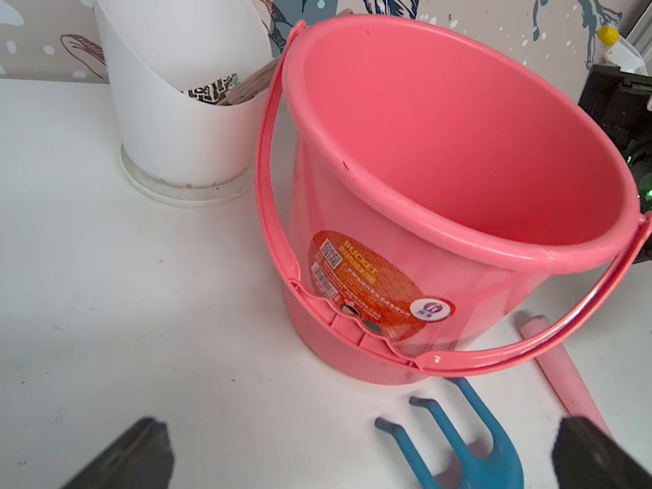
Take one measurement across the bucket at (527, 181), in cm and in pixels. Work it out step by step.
Physical size ≈ 24.2 cm
Edge pixels: (382, 383), (498, 53)
Size in the image = √((498 − 382)² + (383 − 53)²) = 350 px
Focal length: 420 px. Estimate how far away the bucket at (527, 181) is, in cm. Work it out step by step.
Depth = focal length × physical size ÷ size in the image = 420 × 24.2 ÷ 350 = 29.0 cm
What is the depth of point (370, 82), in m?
0.32
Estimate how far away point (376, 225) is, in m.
0.19
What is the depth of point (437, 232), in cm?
16.9
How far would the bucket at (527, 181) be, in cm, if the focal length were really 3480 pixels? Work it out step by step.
Depth = focal length × physical size ÷ size in the image = 3480 × 24.2 ÷ 350 = 240.6 cm
